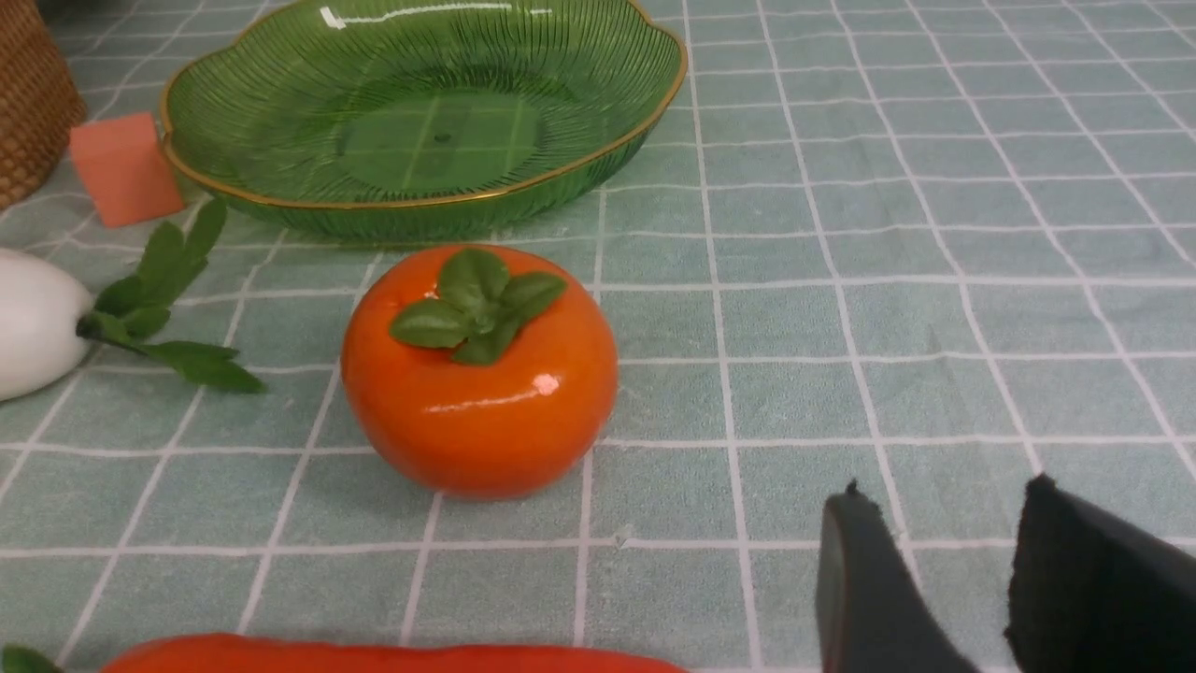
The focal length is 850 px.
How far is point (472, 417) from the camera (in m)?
0.238
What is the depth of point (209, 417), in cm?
31.2
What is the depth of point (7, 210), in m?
0.426
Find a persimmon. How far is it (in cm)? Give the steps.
Position in the image: (478, 374)
Endpoints: (344, 341), (614, 401)
Size in pixels = √((614 − 344)² + (401 − 341)²) = 277 px
True size ≈ 8.5 cm
Distance from the camera = focal length × true size ÷ size in pixels = 850 × 8.5 ÷ 277 = 26.1 cm
